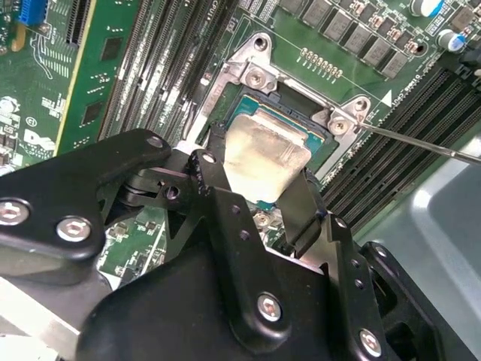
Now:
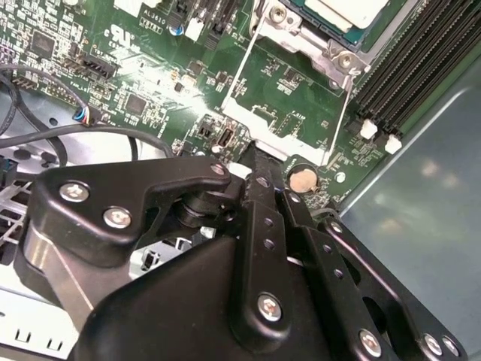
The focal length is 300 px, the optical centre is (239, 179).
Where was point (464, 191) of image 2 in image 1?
hidden
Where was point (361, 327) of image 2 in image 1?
on the gripper
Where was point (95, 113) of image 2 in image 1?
hidden
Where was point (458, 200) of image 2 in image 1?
hidden
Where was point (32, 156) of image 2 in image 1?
out of view
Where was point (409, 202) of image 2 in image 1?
hidden
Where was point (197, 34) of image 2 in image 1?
hidden
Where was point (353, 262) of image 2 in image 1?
on the gripper
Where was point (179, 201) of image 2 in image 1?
on the gripper
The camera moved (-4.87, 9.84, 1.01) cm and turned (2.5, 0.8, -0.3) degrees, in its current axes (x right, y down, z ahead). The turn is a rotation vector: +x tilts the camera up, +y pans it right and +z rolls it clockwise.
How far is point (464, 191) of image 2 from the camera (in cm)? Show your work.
In image 1: hidden, so can't triangulate
Estimated depth ≈ 20.9 cm
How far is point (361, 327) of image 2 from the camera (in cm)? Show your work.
In image 1: it moves with the camera, so can't triangulate
Estimated depth ≈ 6.9 cm
